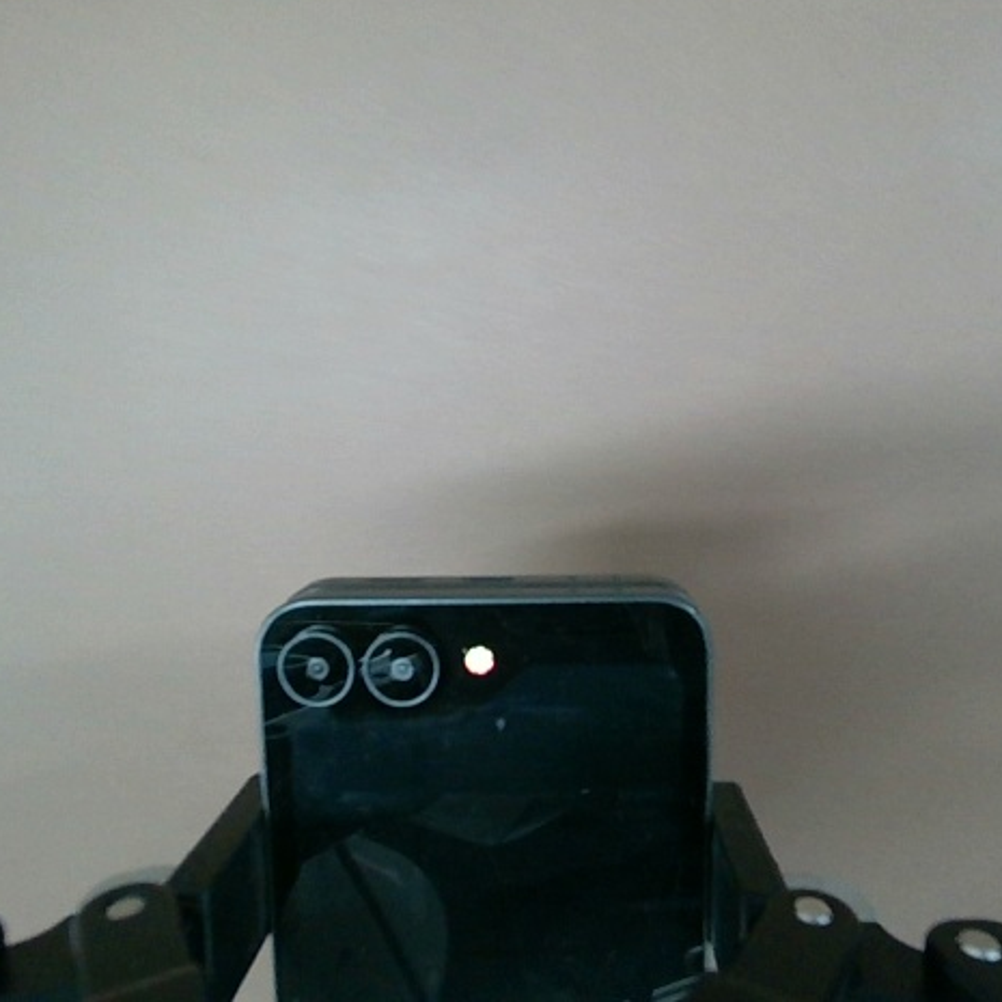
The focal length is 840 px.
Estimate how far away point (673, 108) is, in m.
0.261
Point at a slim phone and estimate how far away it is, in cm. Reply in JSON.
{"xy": [485, 744], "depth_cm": 13.8}
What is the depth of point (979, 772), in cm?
28.8
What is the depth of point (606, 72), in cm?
25.9
